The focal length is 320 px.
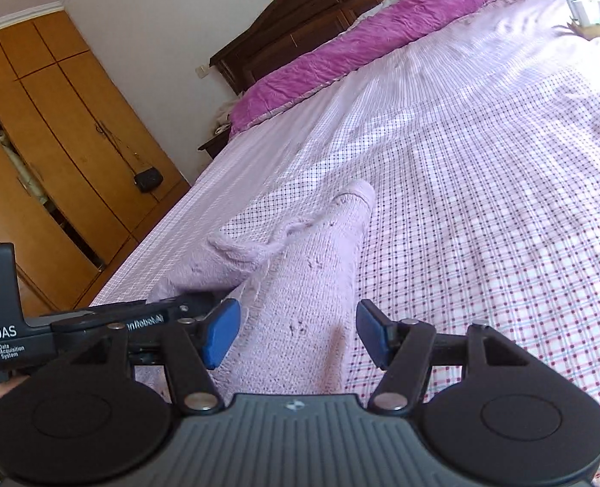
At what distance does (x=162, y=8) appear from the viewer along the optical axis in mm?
1724

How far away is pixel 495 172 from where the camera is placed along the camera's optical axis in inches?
9.18

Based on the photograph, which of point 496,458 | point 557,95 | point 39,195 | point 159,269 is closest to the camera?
point 496,458

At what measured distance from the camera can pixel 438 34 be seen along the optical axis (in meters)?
0.973

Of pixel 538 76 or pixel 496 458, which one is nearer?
pixel 496 458

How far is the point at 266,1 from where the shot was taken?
162.4cm

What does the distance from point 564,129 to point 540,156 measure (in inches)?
2.27

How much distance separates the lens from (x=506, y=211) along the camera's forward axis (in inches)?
7.70

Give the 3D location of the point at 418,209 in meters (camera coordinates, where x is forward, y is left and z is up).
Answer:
(0.263, -0.103, 0.029)

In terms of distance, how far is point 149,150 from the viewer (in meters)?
2.395

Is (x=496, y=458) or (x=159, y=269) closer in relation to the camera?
(x=496, y=458)

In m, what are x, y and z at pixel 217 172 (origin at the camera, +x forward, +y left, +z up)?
(1.019, 0.273, 0.233)

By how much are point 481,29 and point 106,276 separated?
7.662 ft

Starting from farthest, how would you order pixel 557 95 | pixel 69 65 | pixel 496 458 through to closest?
pixel 69 65 > pixel 557 95 > pixel 496 458

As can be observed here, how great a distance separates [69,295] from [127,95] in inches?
68.05

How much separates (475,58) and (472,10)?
849mm

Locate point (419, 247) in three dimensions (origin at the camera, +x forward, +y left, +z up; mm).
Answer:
(228, -89, -3)

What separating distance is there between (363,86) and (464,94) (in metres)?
0.520

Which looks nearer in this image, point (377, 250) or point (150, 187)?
point (377, 250)

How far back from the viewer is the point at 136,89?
220.4 cm

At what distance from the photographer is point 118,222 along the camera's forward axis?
2019mm

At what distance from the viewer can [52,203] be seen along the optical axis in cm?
159.7

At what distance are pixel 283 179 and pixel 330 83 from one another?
96.2cm
